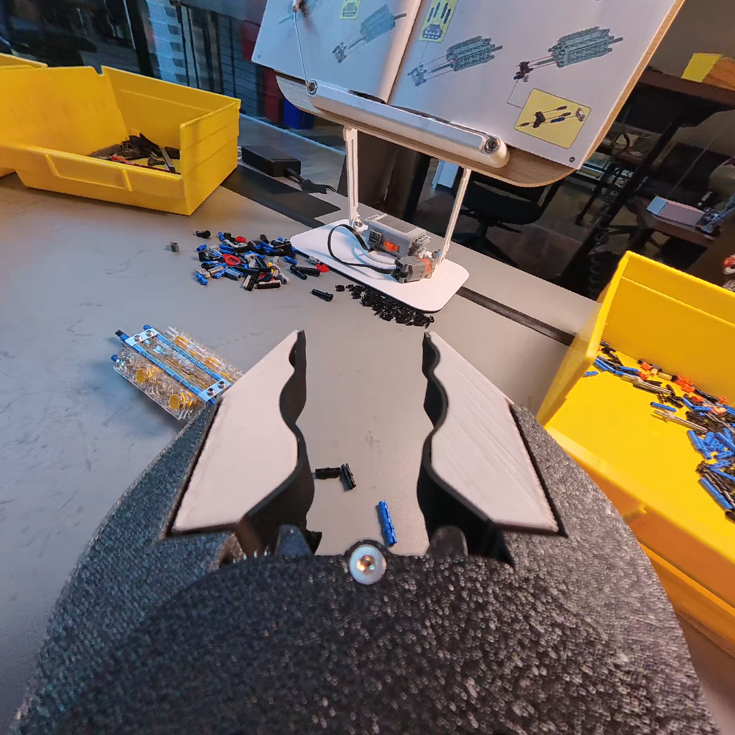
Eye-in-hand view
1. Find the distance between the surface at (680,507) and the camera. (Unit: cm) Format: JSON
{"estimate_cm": 23}
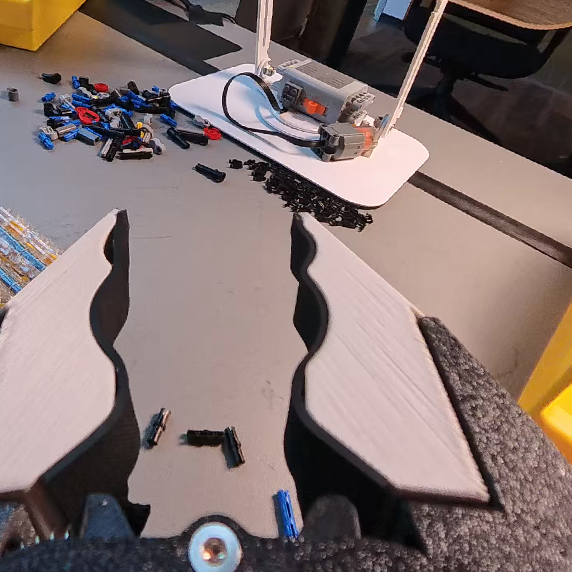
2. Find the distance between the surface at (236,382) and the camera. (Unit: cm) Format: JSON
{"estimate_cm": 22}
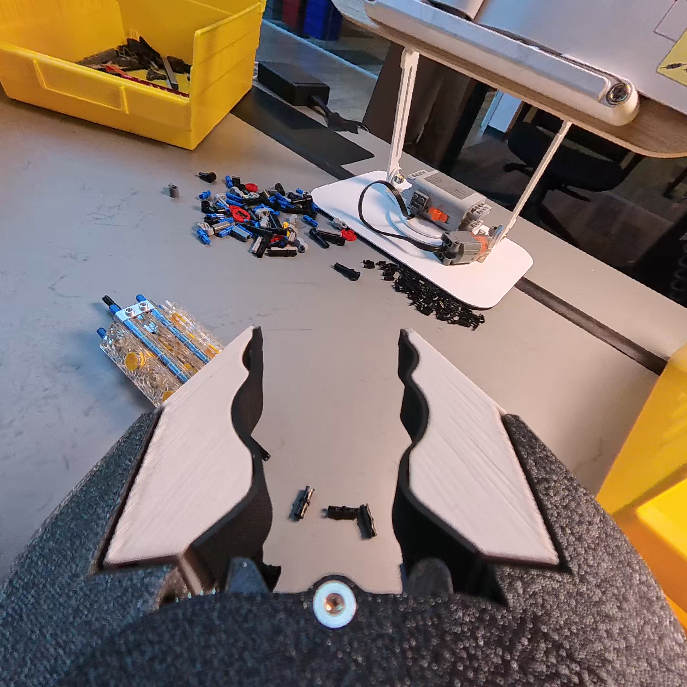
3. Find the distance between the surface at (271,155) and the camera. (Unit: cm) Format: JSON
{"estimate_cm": 45}
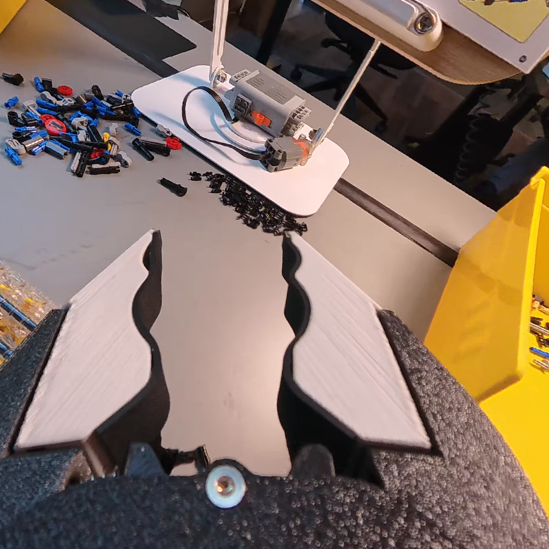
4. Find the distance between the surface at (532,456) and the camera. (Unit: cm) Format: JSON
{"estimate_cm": 28}
